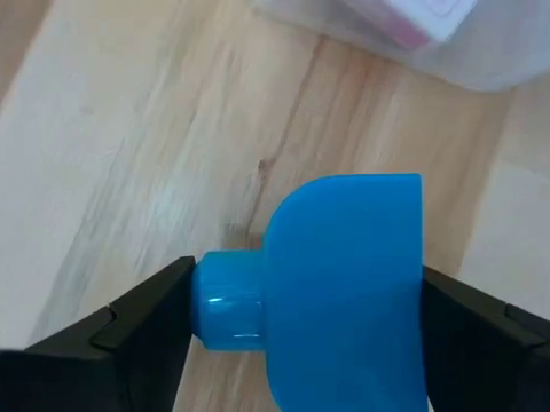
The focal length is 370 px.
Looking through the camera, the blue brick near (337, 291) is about 8.5 cm away.
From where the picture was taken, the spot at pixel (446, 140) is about 13.8 cm away.
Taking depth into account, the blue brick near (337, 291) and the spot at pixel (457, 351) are 2.7 cm apart.
